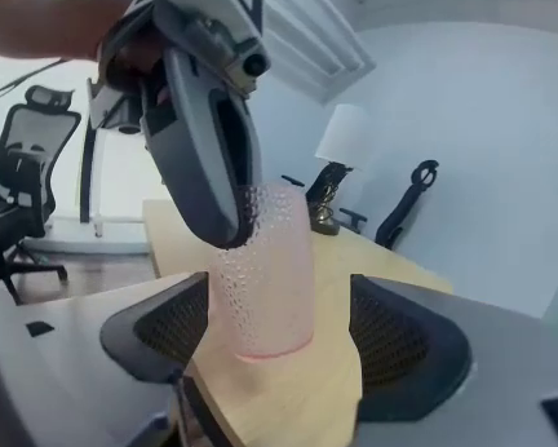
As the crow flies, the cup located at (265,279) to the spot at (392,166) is 1.61 meters.
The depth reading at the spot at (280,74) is 1.35 meters.
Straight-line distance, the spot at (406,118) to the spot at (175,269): 1.75 meters.
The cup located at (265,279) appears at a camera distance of 0.12 meters.
